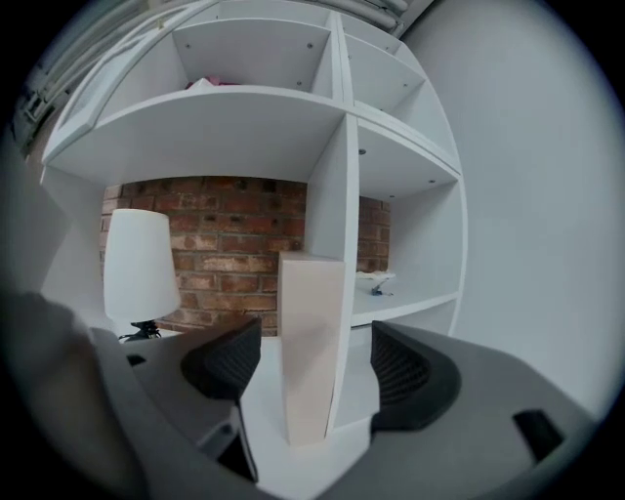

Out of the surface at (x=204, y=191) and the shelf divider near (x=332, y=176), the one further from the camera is the surface at (x=204, y=191).
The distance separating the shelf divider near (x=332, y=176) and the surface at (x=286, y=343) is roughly 21 cm.
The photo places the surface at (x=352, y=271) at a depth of 15 cm.
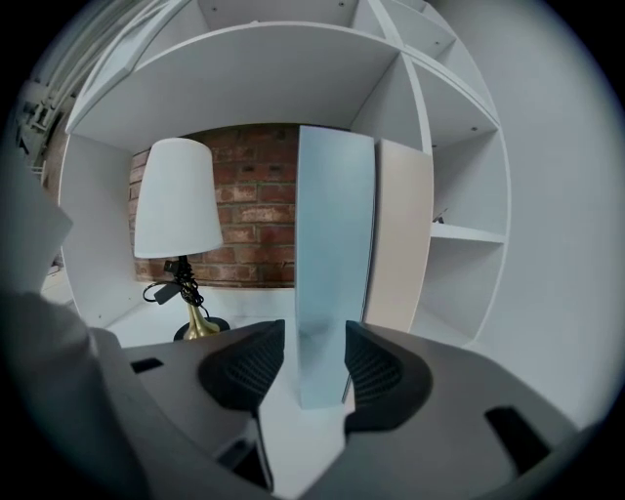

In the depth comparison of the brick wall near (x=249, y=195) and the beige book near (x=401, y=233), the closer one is the beige book.
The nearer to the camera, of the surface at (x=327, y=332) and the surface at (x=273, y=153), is the surface at (x=327, y=332).
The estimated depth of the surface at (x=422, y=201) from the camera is 11 cm.
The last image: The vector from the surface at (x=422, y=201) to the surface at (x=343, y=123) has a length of 33 cm.
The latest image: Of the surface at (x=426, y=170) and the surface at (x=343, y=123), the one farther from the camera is the surface at (x=343, y=123).
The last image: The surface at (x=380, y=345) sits 6 cm from the camera.
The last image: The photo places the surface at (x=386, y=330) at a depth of 7 cm.
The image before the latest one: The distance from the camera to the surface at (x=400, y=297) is 22 cm.
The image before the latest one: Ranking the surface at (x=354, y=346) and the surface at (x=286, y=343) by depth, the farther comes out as the surface at (x=354, y=346).
